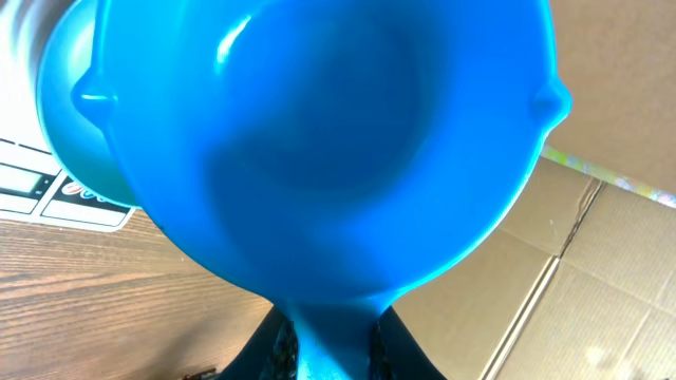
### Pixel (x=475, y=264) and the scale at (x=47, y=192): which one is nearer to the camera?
The scale at (x=47, y=192)

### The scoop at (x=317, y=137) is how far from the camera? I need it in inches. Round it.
About 4 inches

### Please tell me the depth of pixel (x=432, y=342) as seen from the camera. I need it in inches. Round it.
About 35 inches

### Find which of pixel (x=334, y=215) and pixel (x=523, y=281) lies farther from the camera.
Pixel (x=523, y=281)

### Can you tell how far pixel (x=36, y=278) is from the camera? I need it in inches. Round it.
About 12 inches

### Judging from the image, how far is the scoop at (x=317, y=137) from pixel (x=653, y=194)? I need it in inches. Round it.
About 38 inches

